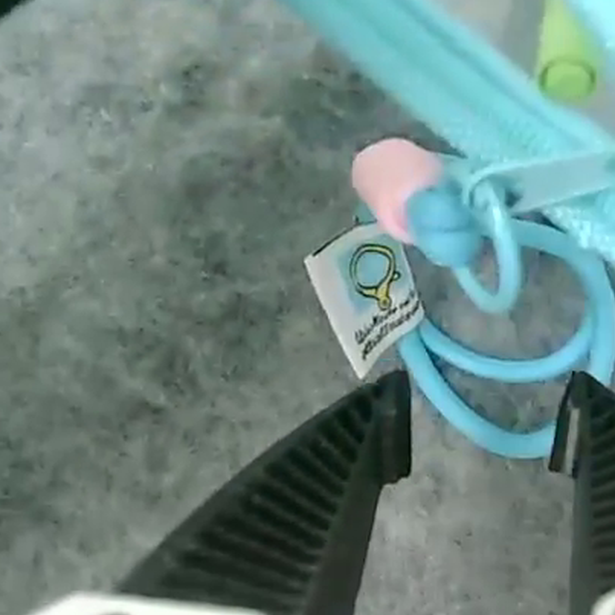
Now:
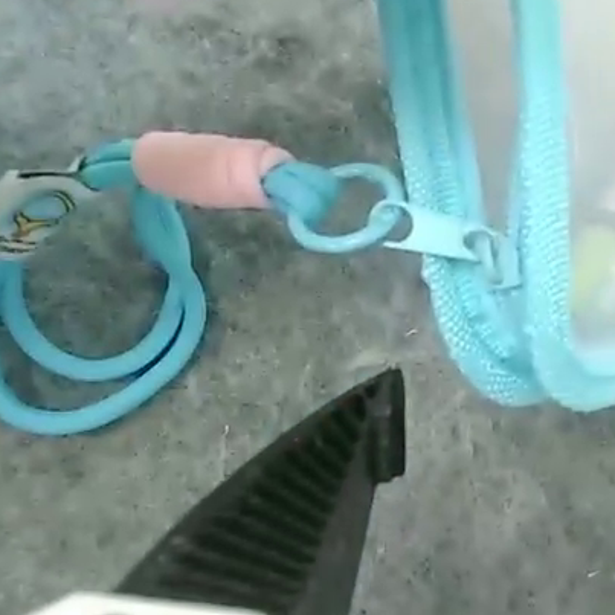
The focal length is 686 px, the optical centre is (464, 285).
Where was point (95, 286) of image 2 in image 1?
[86, 430]
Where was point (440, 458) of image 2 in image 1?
[525, 490]
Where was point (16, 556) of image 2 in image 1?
out of view
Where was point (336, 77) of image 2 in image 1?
[252, 92]
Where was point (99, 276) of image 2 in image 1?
[87, 419]
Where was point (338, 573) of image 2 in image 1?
on the gripper
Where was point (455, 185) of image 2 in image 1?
moved
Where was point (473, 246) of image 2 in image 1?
moved
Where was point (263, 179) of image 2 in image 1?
moved
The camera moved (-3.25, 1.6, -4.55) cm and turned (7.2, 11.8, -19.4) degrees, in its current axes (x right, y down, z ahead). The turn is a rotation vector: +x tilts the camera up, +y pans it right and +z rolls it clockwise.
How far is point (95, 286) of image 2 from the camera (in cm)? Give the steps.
Match in image 1: (86, 430)
Lens distortion: small
With the camera's turn undone = (86, 430) rotated by (-7.2, -11.8, 19.4) degrees = (-187, 364)
Parallax in x = -187 - 95 = -282 px
Pixels from centre = -187 - 464 = -651 px
Depth = (focal length * move right - pixels from centre * move ahead) / parallax = (686 * (-3.25) - (-651) * (-4.55)) / (-282) = (-2229.5 - 2962.05) / (-282) = -5191.55 / (-282) = 18.4 cm
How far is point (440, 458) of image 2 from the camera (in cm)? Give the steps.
Match in image 1: (525, 490)
Lens distortion: small
With the camera's turn undone = (525, 490) rotated by (-7.2, -11.8, 19.4) degrees = (294, 575)
Parallax in x = 294 - 440 = -146 px
Pixels from centre = 294 - 464 = -170 px
Depth = (focal length * move right - pixels from centre * move ahead) / parallax = (686 * (-3.25) - (-170) * (-4.55)) / (-146) = (-2229.5 - 773.5) / (-146) = -3003 / (-146) = 20.6 cm
